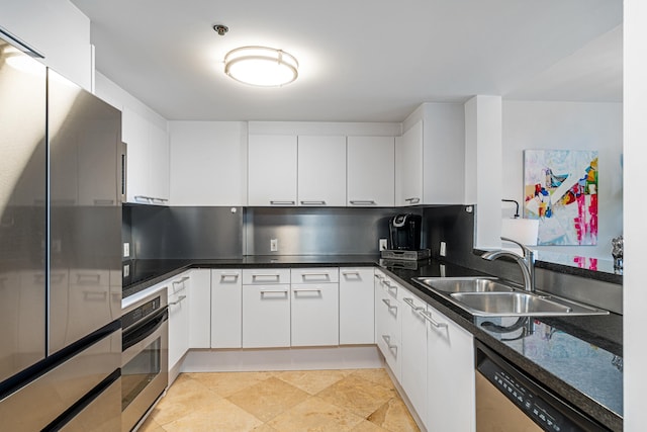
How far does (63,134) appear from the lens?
3.71 feet

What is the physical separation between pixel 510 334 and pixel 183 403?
7.28 feet

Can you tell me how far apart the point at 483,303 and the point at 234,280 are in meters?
1.89

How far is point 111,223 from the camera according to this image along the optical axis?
1428 millimetres

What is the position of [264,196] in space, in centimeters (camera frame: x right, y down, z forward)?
(-55, -18, 322)

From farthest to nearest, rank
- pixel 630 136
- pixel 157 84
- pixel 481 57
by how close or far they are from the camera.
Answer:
1. pixel 157 84
2. pixel 481 57
3. pixel 630 136

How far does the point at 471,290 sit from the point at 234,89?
2077 millimetres

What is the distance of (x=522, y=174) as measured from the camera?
3100 mm

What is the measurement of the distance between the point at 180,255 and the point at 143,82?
1610 millimetres

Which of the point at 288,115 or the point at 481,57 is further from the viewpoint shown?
the point at 288,115

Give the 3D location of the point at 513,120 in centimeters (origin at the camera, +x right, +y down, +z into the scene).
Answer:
(168, -84, 309)

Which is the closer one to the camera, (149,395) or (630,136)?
(630,136)

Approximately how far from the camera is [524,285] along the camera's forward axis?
1.95 metres

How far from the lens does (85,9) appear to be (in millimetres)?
1477

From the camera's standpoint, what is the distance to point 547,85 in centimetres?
268

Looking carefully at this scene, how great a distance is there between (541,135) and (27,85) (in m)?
3.52

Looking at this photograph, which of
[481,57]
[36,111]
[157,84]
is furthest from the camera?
[157,84]

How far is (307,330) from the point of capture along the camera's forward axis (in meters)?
2.92

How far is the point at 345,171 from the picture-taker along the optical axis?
3.29 m

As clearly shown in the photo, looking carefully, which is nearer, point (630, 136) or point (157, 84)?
point (630, 136)

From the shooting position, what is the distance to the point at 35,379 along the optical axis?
40.8 inches

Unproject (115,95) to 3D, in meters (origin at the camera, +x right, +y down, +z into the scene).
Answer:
(-1.38, -0.80, 2.32)

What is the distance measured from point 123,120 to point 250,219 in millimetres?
1462
